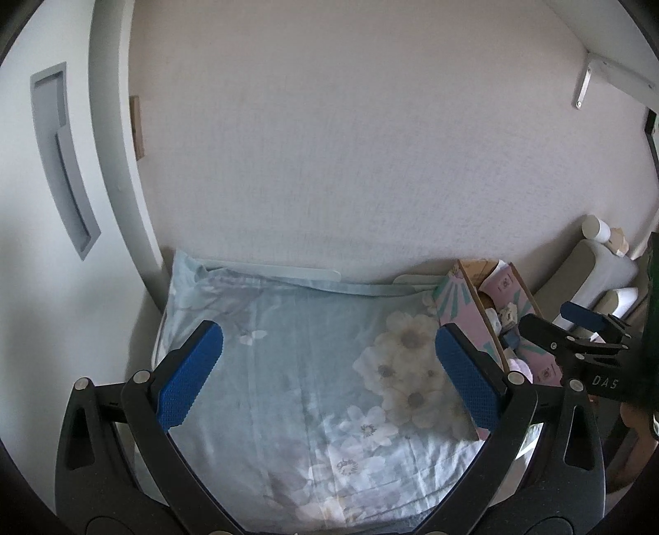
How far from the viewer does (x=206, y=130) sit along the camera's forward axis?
0.874ft

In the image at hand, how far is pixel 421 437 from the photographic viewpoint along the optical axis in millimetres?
334

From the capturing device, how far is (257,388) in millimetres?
336

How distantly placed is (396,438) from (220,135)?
0.522 meters

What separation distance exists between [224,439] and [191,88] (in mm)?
476

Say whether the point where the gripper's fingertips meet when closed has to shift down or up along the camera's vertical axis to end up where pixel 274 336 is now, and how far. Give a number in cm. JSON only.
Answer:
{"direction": "down", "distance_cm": 8.1}

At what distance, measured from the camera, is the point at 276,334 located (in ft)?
1.245

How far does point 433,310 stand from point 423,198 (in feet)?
0.770

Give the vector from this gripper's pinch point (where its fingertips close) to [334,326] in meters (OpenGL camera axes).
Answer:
(0.011, -0.070, -0.279)

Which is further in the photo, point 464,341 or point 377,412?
point 377,412

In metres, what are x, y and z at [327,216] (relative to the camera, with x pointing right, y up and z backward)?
(0.000, 0.068, -0.367)

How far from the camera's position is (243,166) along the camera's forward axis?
1.014ft

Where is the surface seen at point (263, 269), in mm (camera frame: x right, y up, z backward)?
(-109, -11, -425)

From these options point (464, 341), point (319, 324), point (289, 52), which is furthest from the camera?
point (319, 324)

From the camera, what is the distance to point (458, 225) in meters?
0.394

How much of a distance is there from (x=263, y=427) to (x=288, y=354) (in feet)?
0.402

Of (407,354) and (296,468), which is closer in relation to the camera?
(296,468)

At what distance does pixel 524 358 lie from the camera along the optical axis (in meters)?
0.398

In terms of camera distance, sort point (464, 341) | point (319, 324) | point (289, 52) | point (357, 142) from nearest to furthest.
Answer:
1. point (464, 341)
2. point (289, 52)
3. point (357, 142)
4. point (319, 324)

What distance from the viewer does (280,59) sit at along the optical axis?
0.218 metres

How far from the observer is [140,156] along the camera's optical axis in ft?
0.855

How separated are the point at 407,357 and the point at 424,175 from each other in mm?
304

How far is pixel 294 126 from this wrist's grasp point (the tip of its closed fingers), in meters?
0.255

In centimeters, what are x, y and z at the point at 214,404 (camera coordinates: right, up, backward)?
(-16.8, -21.2, -30.7)

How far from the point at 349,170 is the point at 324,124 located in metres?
0.072

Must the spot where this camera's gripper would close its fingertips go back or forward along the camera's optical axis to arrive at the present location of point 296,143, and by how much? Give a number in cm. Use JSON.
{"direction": "forward", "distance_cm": 16.3}

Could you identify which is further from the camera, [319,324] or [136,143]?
[319,324]
